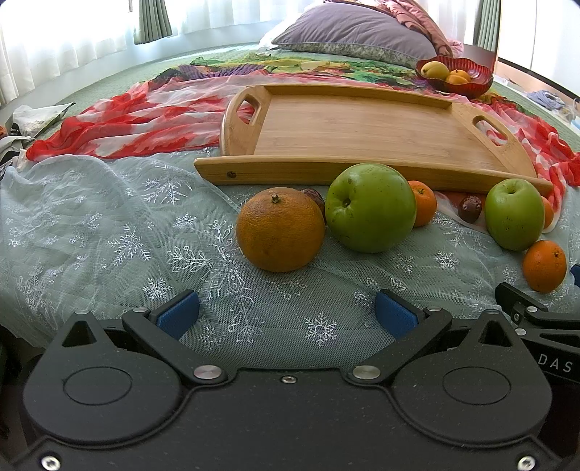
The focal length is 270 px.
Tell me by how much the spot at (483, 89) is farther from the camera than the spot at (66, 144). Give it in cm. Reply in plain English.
Just about 13.6 centimetres.

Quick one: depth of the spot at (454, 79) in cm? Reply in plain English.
About 48.4 centimetres from the camera.

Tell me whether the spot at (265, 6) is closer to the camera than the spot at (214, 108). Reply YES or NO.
NO

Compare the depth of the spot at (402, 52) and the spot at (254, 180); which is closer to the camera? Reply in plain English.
The spot at (254, 180) is nearer the lens.

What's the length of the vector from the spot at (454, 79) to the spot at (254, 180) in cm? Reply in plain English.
The distance is about 59.2 centimetres.

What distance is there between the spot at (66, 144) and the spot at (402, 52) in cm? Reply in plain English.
~101.2 centimetres

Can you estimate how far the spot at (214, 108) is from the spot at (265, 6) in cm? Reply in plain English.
That's roughly 146.0 centimetres.

